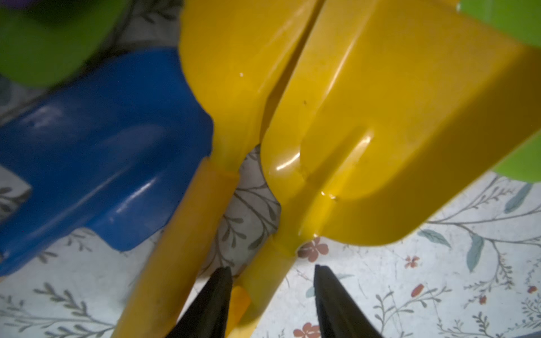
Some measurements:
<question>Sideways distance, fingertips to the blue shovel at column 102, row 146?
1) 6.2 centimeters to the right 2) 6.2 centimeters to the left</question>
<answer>2</answer>
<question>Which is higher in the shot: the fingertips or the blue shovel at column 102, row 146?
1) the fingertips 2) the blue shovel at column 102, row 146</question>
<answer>2</answer>
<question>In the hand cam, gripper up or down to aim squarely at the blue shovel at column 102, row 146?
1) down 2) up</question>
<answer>2</answer>
